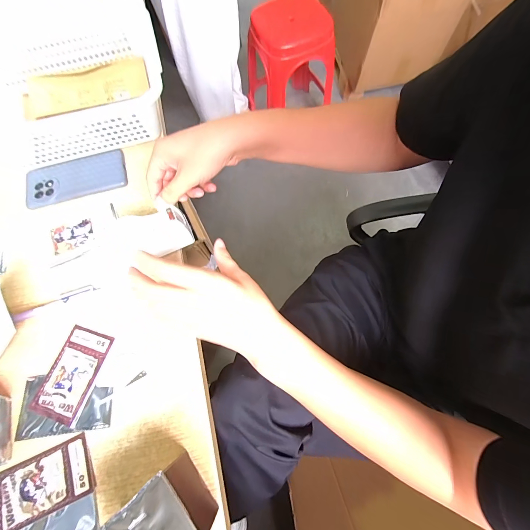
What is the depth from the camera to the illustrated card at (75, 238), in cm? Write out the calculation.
Edge pixels: (50, 261), (95, 230)
Real size parallel to the image plane ≈ 8.5 cm
Size in pixels = √((95 − 50)² + (261 − 230)²) = 55 px
Focal length ≈ 270 px
Distance = focal length × real size / size in pixels = 270 × 8.5 / 55 = 41.7 cm
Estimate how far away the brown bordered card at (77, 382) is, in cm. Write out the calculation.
Edge pixels: (94, 331), (50, 419)
Real size parallel to the image plane ≈ 12.9 cm
Size in pixels = √((94 − 50)² + (419 − 331)²) = 98 px
Distance = focal length × real size / size in pixels = 270 × 12.9 / 98 = 35.5 cm
